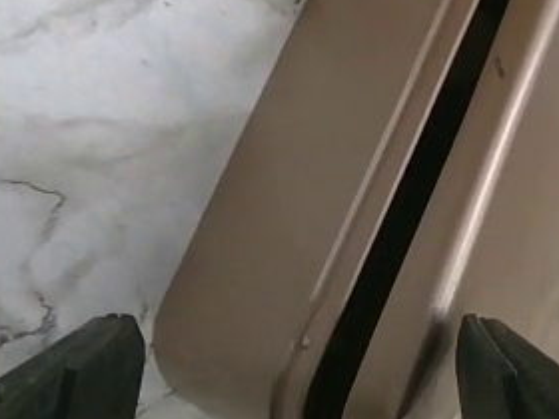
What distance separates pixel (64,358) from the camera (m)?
Approximately 0.119 m.
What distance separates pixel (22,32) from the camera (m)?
Approximately 0.173 m.
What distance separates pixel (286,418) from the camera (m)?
Approximately 0.156 m.
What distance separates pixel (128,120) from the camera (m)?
Approximately 0.190 m.
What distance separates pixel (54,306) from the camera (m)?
Approximately 0.186 m.
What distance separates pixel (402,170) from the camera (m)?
Approximately 0.159 m.
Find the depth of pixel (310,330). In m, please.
I'd estimate 0.159 m.
